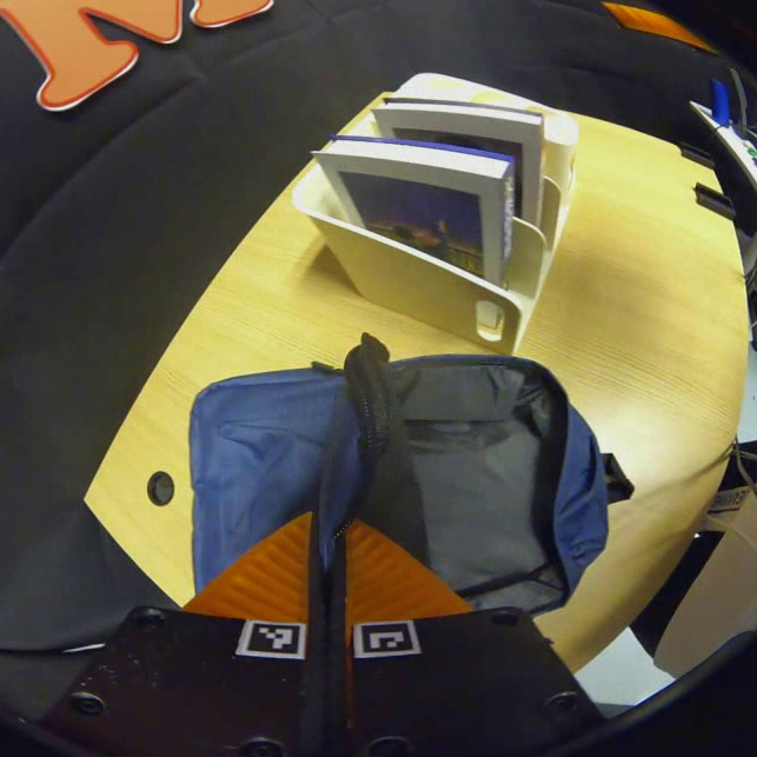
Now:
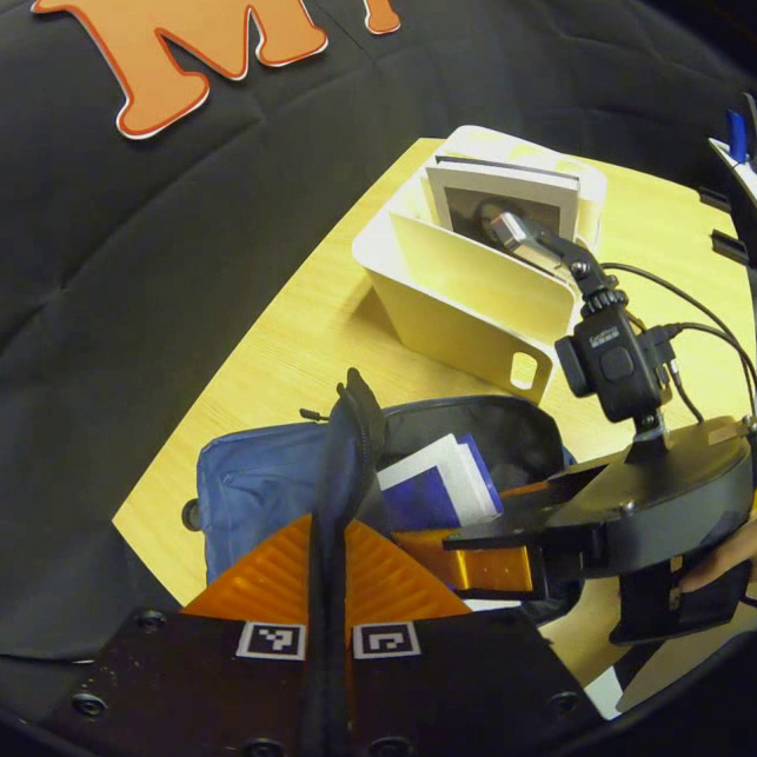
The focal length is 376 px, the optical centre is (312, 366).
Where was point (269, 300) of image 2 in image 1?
[222, 261]
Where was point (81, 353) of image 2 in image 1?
[25, 332]
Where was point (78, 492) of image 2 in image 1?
[42, 475]
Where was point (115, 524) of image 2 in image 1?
[87, 504]
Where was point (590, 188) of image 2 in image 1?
[557, 129]
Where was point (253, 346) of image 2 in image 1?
[208, 310]
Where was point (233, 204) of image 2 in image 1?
[172, 163]
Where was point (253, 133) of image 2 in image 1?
[190, 90]
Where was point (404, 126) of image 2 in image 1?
[363, 82]
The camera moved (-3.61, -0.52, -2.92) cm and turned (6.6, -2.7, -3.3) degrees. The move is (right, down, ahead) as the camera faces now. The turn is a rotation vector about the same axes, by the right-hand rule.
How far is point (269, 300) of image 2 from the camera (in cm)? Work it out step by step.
Match in image 1: (222, 261)
Lens distortion: too large to triangulate
Estimated depth ≈ 65.3 cm
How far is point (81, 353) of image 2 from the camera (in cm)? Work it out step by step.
Match in image 1: (25, 332)
Lens distortion: too large to triangulate
Estimated depth ≈ 38.2 cm
